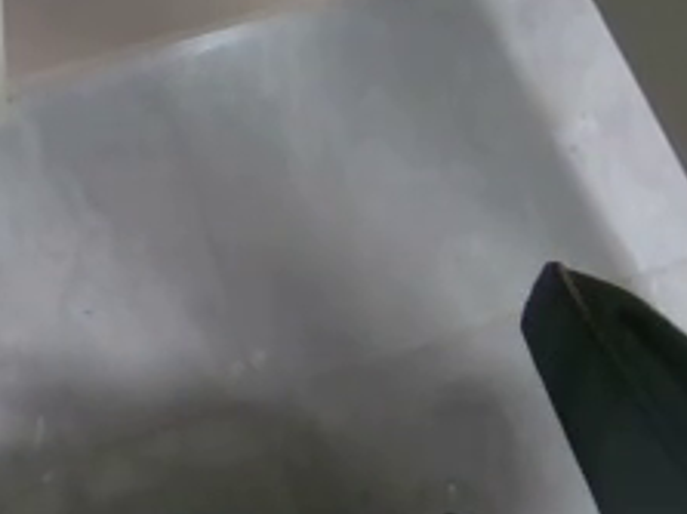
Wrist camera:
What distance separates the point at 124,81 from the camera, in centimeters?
Around 70.7 cm.

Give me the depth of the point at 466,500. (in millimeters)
The camera is 790 mm from the point at 466,500.

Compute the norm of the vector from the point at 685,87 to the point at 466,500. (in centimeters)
Estimated: 32.1 cm.

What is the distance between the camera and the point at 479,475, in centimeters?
79.5 cm, roughly.

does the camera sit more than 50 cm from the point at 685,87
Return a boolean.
true

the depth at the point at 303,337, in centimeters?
The camera is 74.7 cm from the point at 303,337.

